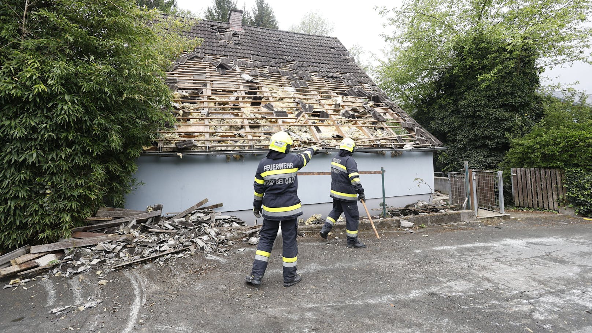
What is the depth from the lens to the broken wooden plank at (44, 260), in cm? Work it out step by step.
Opposite edges: (36, 262), (55, 254)
Actual span across the view ≈ 31.8 cm
Apparent span = √((55 - 36)² + (262 - 254)²) = 21 px
Focal length ≈ 280 px
Distance from the camera = focal length × actual span / apparent span = 280 × 31.8 / 21 = 424.0 cm
